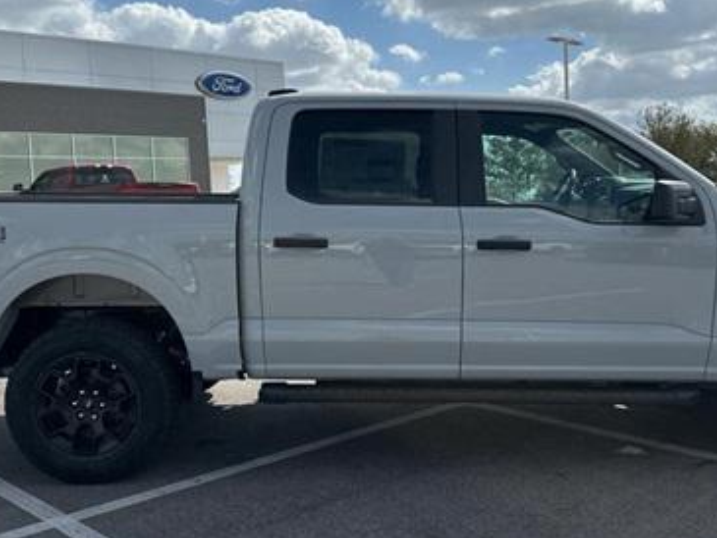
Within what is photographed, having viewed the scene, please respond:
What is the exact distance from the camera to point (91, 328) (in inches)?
181

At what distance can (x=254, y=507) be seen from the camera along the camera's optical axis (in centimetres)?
426

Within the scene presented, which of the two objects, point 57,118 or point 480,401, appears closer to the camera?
point 480,401

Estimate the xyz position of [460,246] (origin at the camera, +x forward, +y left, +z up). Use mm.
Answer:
(4375, -535, 120)

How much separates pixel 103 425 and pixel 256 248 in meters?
1.30

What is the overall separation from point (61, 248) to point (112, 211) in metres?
0.34

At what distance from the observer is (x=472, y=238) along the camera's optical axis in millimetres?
4372

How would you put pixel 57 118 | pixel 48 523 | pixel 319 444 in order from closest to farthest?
pixel 48 523
pixel 319 444
pixel 57 118

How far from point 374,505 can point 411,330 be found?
909 millimetres

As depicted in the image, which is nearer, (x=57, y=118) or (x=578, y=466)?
(x=578, y=466)

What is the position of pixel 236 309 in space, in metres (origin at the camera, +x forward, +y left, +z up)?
(4.52, 0.65, -0.21)

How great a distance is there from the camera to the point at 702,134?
49193mm

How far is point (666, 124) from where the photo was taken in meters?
50.1

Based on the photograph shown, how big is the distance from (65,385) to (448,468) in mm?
2161

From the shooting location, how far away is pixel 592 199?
4.45 metres

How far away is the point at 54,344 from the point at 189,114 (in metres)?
32.2

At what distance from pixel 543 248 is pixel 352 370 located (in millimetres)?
1210

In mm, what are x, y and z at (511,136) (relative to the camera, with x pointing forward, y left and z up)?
(4554, -839, 726)

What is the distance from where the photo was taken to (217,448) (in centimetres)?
525

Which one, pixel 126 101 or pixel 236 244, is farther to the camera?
pixel 126 101

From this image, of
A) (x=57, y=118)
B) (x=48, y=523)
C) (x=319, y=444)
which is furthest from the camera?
(x=57, y=118)

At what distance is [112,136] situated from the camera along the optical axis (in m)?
33.3

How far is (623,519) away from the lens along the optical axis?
4.01 m
